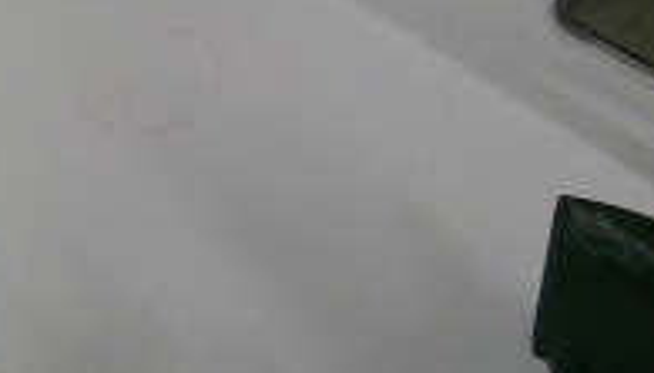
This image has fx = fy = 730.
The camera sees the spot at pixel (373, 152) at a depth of 18.1 cm.
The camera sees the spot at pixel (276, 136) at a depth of 18.1 cm.
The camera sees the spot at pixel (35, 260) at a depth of 15.4 cm.
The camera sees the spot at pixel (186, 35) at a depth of 20.1 cm.
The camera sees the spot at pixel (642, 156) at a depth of 18.6 cm.
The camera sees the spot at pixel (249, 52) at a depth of 19.8 cm.
